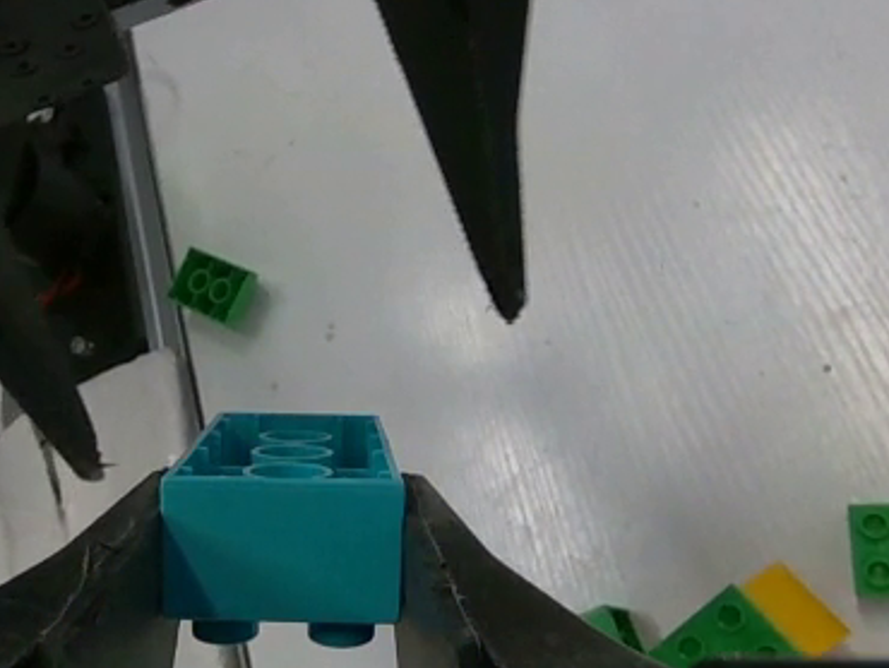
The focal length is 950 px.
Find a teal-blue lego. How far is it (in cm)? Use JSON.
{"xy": [284, 508], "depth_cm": 12.1}
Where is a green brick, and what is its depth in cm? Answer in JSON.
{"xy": [726, 628], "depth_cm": 29.8}
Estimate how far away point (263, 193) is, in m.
0.523
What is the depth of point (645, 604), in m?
0.368
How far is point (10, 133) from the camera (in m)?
0.505
